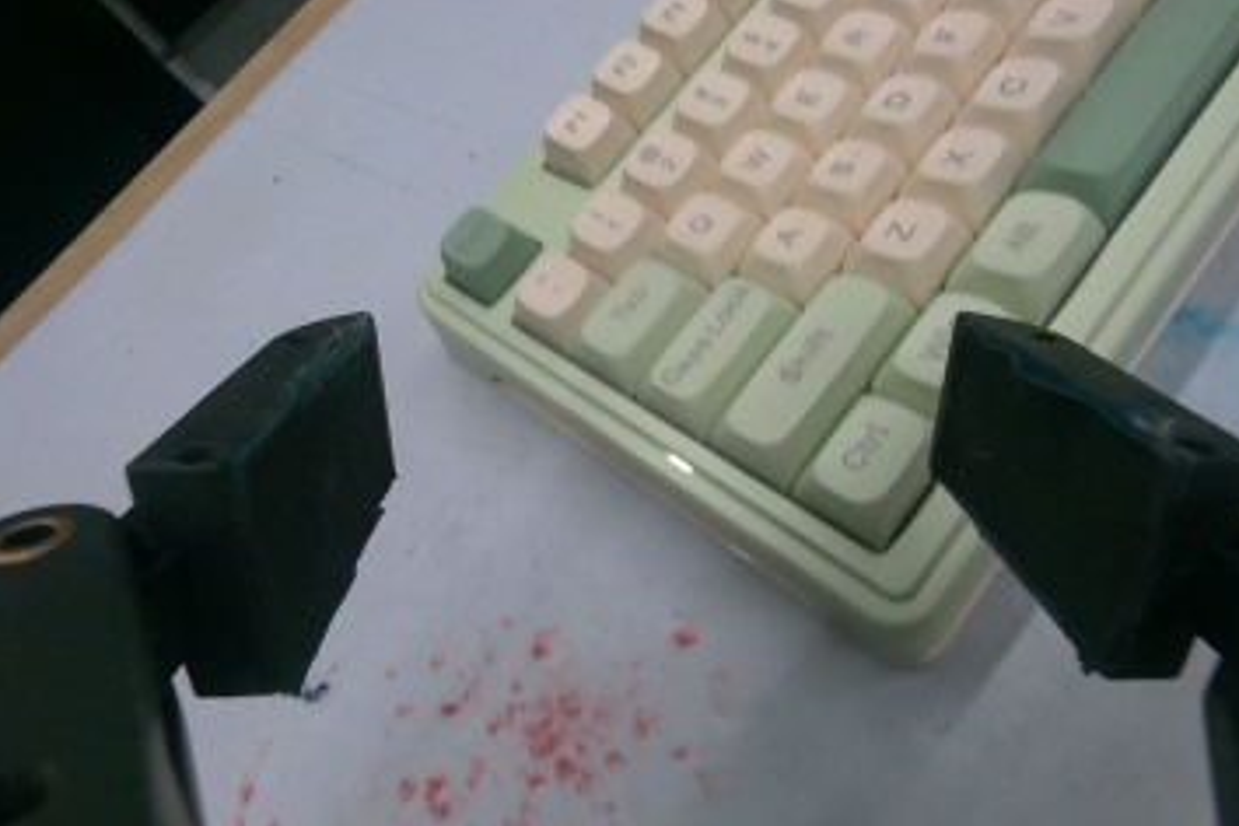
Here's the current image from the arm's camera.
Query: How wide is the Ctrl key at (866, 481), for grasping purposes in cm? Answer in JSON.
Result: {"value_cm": 1.6}
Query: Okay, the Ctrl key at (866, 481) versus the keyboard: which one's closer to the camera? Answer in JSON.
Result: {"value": "Ctrl key"}
